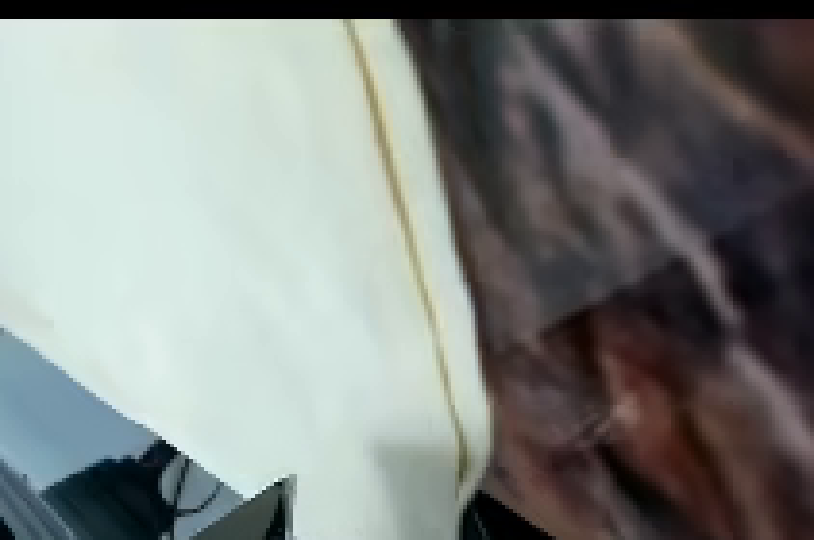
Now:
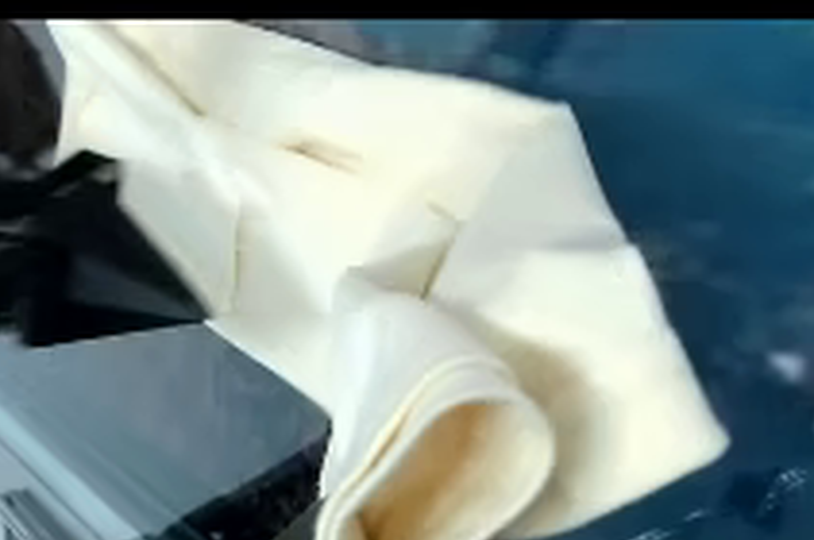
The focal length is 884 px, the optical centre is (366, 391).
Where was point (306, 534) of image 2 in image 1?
on the gripper
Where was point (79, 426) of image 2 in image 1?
out of view
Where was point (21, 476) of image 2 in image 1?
out of view
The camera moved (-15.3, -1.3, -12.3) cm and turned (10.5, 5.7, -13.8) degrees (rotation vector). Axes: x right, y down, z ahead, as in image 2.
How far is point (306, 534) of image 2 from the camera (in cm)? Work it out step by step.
Match in image 1: it moves with the camera, so can't triangulate
Depth ≈ 13.8 cm
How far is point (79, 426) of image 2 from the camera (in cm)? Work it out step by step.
Match in image 1: out of view, so can't triangulate
Depth ≈ 82.1 cm
